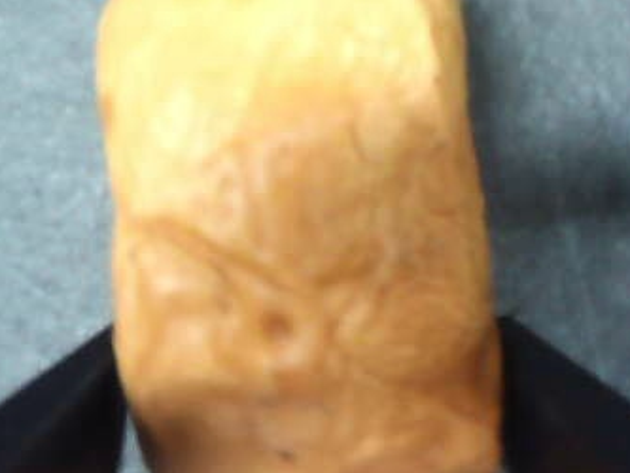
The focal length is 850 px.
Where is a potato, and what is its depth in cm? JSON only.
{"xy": [294, 207], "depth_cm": 9.3}
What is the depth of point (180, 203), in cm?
9.5
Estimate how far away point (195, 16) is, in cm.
9.8
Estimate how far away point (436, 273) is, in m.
0.10
